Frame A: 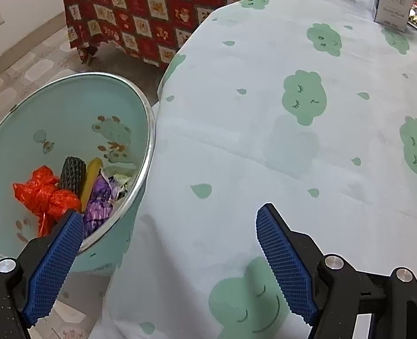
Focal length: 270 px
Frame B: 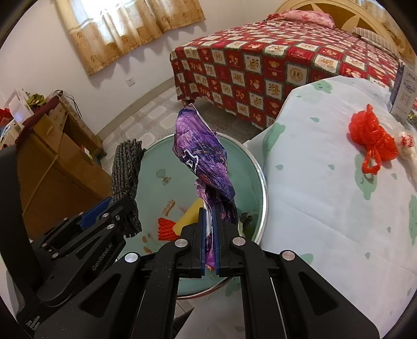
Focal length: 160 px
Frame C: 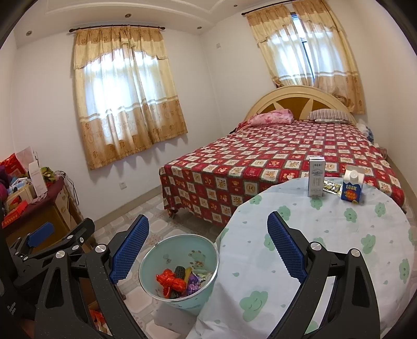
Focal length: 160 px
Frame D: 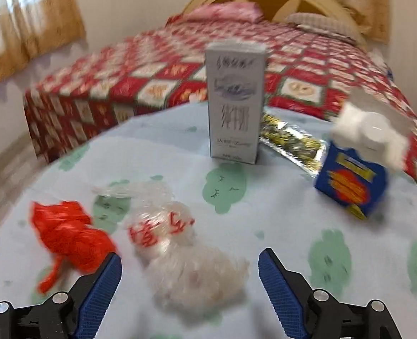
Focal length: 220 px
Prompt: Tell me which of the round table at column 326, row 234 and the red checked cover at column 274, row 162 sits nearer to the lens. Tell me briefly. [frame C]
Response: Should be the round table.

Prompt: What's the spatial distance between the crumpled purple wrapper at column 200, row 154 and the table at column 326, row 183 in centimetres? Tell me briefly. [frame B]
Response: About 13.0 cm apart.

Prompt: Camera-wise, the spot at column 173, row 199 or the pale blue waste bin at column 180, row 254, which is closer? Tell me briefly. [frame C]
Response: I'd say the pale blue waste bin at column 180, row 254.

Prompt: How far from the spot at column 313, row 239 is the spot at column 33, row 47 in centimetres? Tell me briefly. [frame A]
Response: Approximately 211.4 cm.

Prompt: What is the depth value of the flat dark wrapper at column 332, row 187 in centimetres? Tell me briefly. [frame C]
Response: It's about 43.5 cm away.

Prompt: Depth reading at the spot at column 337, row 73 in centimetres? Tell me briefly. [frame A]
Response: 24.7 cm.

